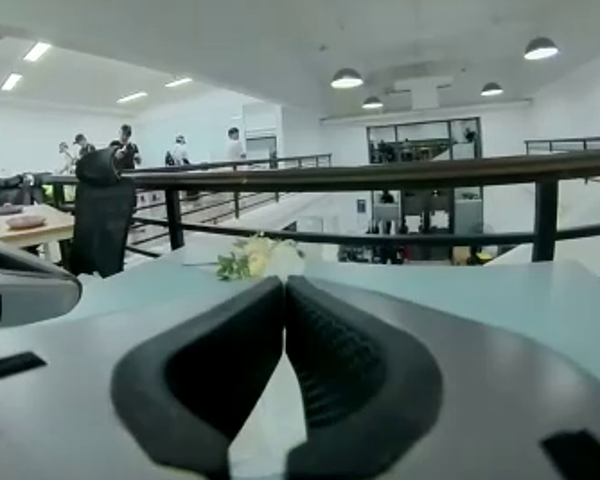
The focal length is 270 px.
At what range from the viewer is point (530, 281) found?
530 millimetres

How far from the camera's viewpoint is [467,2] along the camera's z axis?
2636 millimetres

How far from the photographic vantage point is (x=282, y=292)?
0.364 ft

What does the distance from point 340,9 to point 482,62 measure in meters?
3.479

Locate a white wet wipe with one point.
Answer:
(257, 417)

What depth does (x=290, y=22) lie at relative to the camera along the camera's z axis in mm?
3190

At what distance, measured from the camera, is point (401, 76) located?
490.8cm

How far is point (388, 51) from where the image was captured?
422.1 cm

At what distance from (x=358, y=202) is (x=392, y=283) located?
7138 millimetres

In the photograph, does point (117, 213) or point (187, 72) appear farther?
point (187, 72)

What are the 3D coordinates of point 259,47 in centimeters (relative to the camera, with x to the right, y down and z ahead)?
(-63.2, -290.5, 341.8)

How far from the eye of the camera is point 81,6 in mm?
1409

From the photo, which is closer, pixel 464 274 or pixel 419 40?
pixel 464 274

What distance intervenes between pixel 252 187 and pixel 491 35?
5453mm

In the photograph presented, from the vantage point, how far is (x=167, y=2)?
1973 millimetres

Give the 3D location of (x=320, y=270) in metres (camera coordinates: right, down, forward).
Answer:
(0.054, 0.082, 0.745)

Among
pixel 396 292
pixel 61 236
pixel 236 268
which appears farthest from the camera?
pixel 61 236

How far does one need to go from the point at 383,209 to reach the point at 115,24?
7.107 meters
